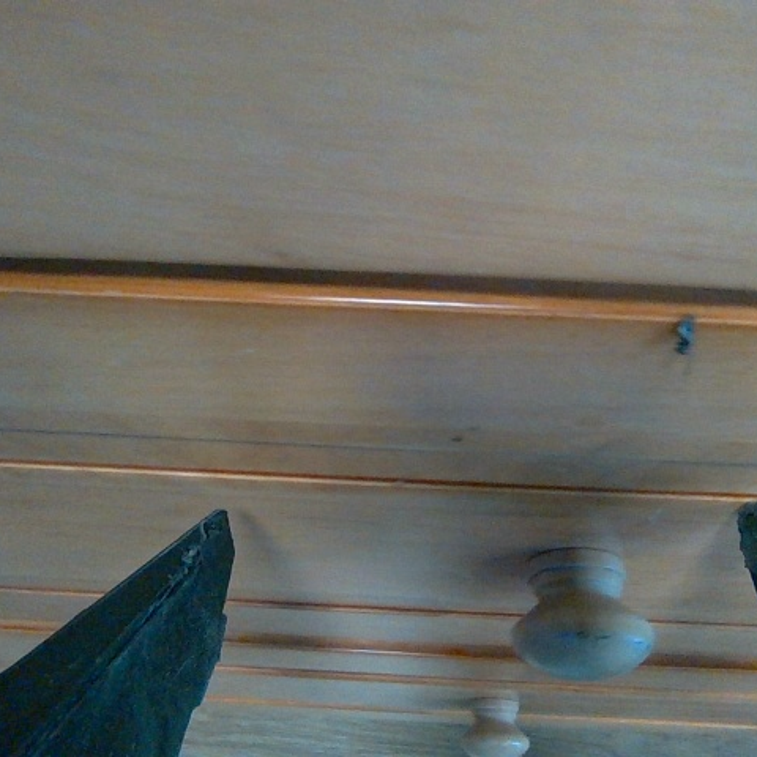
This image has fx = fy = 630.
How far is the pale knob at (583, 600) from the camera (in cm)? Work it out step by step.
True size: about 2.4 cm
Endpoints: (583, 546), (583, 680)
Size in the image = 680 - 546 = 134 px
Depth = focal length * true size / size in the image = 630 * 2.4 / 134 = 11.3 cm
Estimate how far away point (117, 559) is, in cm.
12.4
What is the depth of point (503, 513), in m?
0.100
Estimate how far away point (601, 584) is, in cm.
11.1
